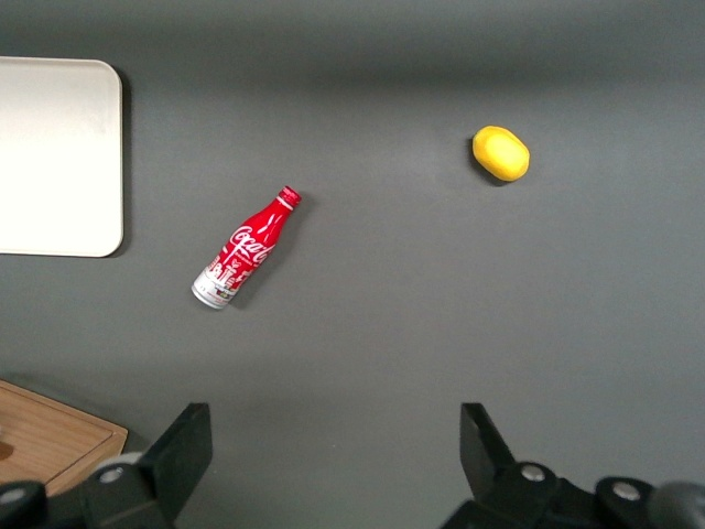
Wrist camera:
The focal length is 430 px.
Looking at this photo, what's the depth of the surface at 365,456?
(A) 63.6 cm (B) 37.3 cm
(A) 63.6 cm
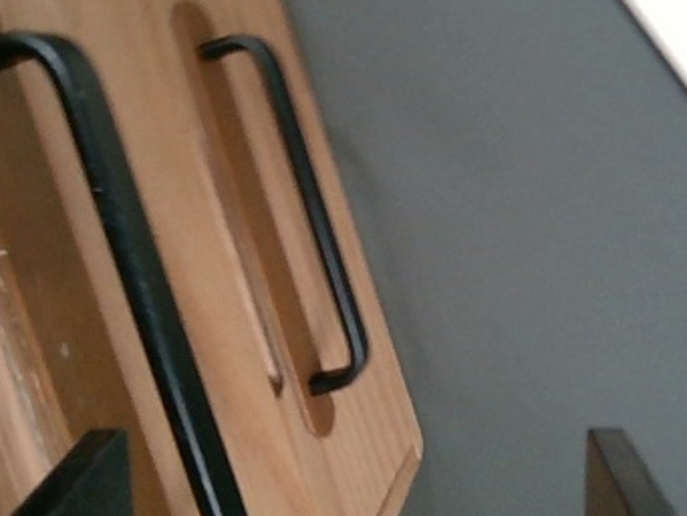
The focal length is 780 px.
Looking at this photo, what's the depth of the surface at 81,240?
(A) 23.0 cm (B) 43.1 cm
(A) 23.0 cm
